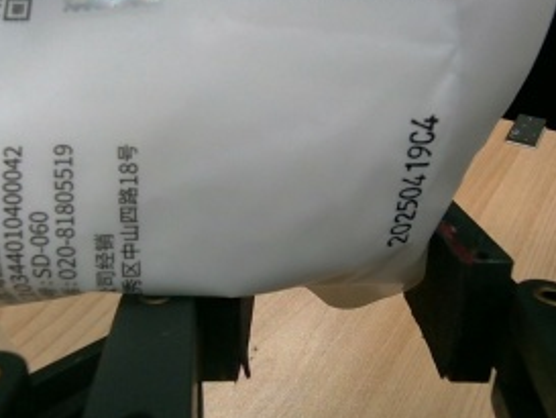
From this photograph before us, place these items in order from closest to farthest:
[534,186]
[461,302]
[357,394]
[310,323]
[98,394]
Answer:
[98,394], [461,302], [357,394], [310,323], [534,186]

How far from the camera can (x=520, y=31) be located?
5.9 centimetres

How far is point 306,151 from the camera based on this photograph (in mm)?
60

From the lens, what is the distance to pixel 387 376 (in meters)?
0.181

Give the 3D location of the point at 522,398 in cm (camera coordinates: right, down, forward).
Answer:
(3.8, 3.0, 6.9)

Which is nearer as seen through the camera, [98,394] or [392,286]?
[98,394]

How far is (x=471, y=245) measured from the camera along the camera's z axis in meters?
0.074

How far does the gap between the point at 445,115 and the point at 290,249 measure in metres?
0.029

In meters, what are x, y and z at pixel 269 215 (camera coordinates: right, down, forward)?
(-0.001, 0.001, 0.063)

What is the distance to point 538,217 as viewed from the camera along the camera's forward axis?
0.833 feet

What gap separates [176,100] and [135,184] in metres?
0.013

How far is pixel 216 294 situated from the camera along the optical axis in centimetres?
6.9

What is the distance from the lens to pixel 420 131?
61 mm

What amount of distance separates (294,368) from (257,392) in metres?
0.018

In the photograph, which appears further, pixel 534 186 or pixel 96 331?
pixel 534 186

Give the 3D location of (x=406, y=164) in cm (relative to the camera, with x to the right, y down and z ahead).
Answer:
(1.8, -0.6, 6.3)

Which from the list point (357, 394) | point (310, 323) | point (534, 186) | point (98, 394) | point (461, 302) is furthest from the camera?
point (534, 186)

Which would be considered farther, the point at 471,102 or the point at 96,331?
the point at 96,331

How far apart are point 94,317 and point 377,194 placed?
0.189 metres

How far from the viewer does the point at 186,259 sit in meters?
0.065

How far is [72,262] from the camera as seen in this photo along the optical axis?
0.063 m

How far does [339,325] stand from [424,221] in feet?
0.471

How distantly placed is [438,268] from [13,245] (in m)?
0.067
